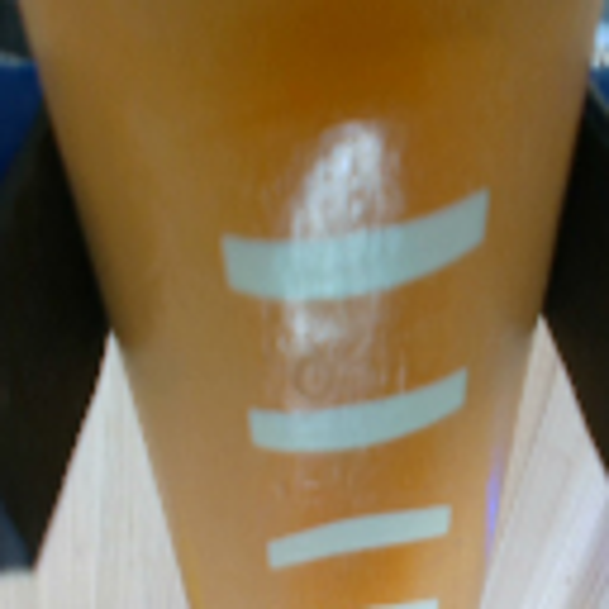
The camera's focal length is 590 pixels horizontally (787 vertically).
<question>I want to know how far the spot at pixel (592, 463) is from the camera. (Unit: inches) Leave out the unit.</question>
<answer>15.4</answer>
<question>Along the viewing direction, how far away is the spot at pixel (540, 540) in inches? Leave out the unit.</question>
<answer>16.2</answer>
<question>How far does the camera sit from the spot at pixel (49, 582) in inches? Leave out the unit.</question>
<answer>15.1</answer>
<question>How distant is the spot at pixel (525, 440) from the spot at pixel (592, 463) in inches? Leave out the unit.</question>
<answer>2.0</answer>
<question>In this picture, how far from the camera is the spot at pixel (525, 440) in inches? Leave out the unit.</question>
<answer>14.9</answer>
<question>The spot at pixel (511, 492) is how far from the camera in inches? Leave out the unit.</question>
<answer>15.5</answer>
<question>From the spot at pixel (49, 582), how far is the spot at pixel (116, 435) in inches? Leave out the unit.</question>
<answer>4.0</answer>
